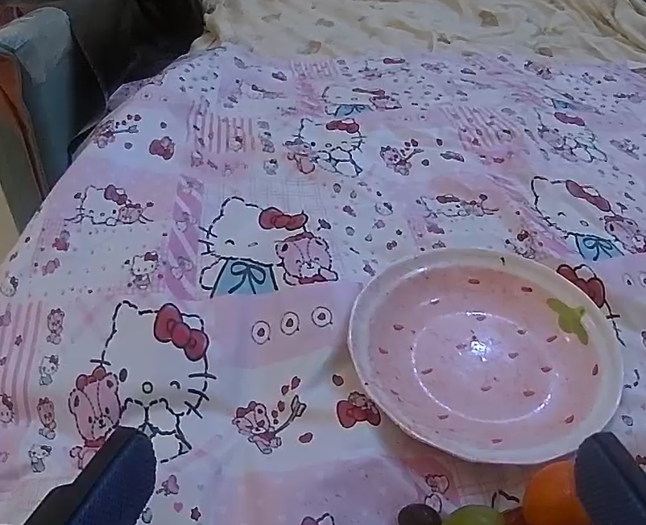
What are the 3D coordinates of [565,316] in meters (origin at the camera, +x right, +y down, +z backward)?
(0.191, 0.041, -0.359)

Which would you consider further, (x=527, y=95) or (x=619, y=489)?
(x=527, y=95)

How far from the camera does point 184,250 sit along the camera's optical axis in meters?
0.400

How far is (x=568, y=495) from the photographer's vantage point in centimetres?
20.6

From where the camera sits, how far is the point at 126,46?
0.885 m

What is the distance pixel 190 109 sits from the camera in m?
0.566

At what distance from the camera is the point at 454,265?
0.399 metres

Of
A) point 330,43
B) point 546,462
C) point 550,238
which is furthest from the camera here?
point 330,43

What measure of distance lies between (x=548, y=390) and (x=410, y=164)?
30.8 cm

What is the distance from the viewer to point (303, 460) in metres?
0.269

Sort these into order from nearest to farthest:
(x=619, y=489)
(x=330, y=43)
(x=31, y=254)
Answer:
(x=619, y=489) < (x=31, y=254) < (x=330, y=43)

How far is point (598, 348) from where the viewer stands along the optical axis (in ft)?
1.063

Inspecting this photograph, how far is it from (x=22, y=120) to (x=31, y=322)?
24.3cm

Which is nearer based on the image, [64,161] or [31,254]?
[31,254]

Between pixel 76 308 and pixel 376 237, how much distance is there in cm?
25.8

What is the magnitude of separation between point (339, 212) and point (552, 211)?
217mm

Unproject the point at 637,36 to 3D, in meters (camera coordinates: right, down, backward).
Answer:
(0.793, -0.602, -0.996)

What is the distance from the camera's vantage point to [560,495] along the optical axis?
207 millimetres

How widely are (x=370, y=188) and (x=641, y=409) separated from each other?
332 millimetres

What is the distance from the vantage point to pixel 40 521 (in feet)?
0.229

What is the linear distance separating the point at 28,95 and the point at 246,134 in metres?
0.257

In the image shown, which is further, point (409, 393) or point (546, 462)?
point (409, 393)

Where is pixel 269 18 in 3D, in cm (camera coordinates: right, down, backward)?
(-14.0, -60.0, -111.1)
